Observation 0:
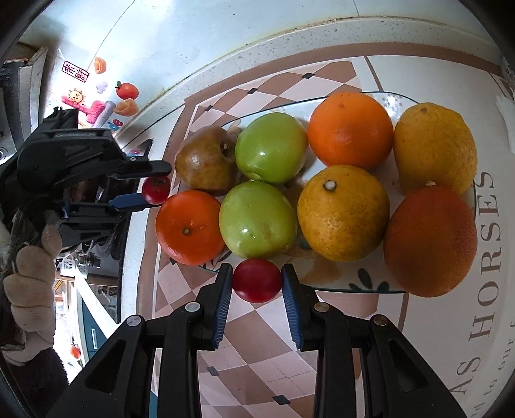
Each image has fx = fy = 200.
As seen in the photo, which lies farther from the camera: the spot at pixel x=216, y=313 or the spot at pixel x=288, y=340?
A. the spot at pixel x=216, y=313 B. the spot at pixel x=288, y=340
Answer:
B.
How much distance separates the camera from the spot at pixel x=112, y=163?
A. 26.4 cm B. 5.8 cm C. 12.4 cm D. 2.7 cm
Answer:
C.
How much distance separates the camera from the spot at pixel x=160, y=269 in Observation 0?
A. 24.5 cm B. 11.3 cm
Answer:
A.
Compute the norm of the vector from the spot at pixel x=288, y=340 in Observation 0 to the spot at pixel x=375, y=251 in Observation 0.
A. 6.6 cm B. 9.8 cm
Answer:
B.
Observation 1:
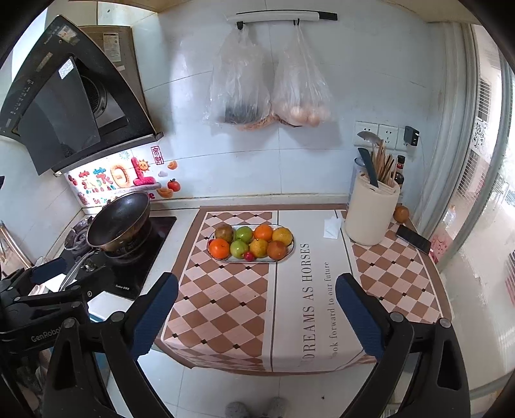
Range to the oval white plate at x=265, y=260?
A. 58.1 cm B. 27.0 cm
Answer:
A.
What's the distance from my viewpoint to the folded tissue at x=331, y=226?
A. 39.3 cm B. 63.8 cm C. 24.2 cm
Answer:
B.
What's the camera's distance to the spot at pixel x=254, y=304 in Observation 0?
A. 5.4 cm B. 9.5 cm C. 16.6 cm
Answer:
C.
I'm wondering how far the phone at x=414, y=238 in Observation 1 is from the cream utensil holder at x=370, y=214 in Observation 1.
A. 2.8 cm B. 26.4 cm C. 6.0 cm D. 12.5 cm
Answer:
B.
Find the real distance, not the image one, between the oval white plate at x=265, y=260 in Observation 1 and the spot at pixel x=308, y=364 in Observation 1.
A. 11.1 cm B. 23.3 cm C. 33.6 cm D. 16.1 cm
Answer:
C.
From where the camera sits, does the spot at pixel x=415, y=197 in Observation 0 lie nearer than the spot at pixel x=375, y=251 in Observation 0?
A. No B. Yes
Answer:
B.
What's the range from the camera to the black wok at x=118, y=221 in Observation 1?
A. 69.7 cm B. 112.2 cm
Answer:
A.
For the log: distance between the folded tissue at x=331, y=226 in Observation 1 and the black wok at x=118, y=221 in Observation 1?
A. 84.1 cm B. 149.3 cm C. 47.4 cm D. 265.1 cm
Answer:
A.
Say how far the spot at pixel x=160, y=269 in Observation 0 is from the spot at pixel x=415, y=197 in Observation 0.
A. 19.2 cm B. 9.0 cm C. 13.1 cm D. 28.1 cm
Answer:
D.
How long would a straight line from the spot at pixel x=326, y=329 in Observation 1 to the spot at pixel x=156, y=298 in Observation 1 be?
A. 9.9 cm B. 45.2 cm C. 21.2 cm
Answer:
B.
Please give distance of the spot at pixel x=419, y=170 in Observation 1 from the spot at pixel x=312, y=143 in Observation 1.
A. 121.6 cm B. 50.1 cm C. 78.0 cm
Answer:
B.
